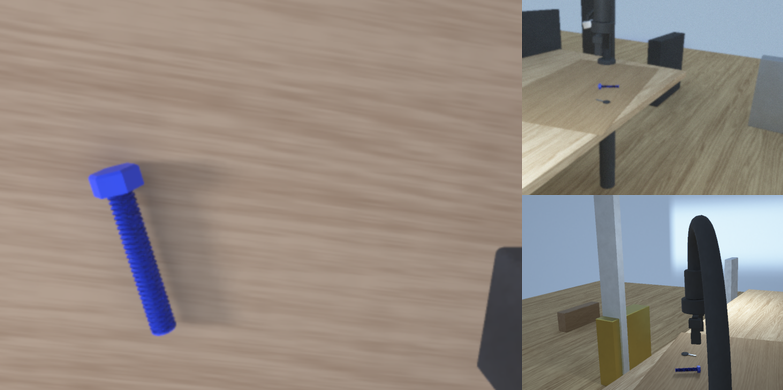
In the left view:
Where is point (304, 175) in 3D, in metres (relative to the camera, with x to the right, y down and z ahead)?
(0.019, -0.009, 0.223)

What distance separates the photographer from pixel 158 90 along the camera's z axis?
0.209 metres

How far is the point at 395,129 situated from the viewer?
0.221m

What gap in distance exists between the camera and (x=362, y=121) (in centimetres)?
21.9

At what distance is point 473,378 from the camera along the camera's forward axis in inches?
10.12

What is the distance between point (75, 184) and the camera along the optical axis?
216 mm

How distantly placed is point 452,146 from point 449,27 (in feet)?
0.165

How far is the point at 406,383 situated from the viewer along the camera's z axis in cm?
25.5

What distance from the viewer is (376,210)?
230 millimetres

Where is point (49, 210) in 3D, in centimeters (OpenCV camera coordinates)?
(-9.2, 0.7, 21.8)

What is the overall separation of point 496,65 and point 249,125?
109 mm

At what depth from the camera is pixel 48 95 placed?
0.206m

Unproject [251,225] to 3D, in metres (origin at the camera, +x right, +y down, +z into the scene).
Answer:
(-0.004, 0.014, 0.227)

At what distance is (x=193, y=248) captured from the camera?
0.228m

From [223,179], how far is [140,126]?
1.64 inches
